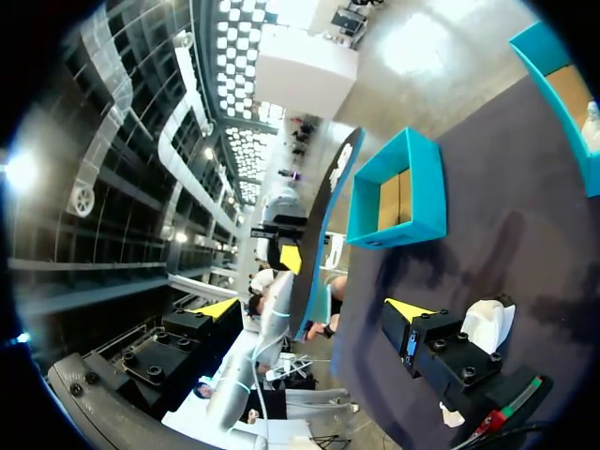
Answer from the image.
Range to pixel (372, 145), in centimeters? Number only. 279.9
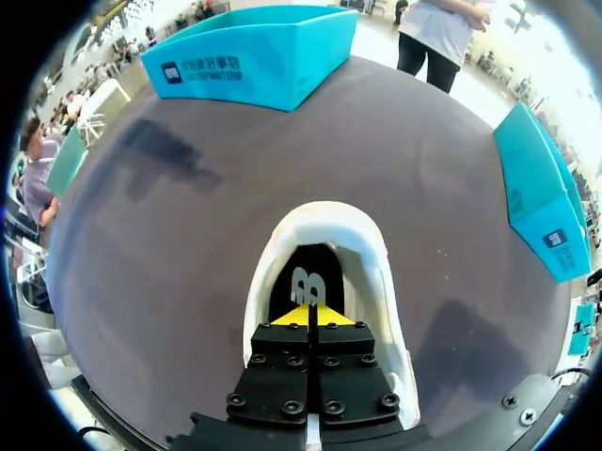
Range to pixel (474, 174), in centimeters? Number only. 24.3
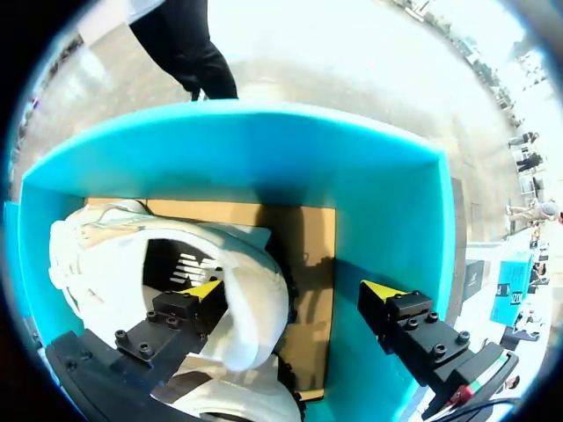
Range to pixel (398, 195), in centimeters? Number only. 9.4
